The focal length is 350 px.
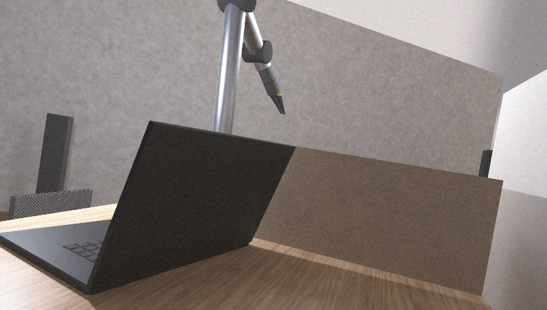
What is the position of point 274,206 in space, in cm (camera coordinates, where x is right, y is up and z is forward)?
(0.2, -11.5, 77.9)

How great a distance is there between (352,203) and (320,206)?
68 mm

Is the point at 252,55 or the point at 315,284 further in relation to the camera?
the point at 252,55

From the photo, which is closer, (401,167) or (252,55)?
(401,167)

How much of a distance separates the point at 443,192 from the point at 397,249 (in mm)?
143

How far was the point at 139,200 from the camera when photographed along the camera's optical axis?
16.26 inches

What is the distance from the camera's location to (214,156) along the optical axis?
0.489 m

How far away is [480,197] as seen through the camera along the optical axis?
65.7cm

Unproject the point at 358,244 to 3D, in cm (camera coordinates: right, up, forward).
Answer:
(17.5, -18.5, 72.3)

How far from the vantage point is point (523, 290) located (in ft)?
2.569

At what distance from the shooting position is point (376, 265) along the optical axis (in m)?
0.711

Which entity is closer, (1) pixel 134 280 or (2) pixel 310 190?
(1) pixel 134 280

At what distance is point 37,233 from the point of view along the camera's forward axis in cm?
56.2

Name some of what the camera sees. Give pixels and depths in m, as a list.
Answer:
- laptop (165, 210): 0.459 m

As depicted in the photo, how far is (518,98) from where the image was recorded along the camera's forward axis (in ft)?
3.373

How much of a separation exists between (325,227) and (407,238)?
164 millimetres

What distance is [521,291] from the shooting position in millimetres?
792

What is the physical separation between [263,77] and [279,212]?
0.869 m
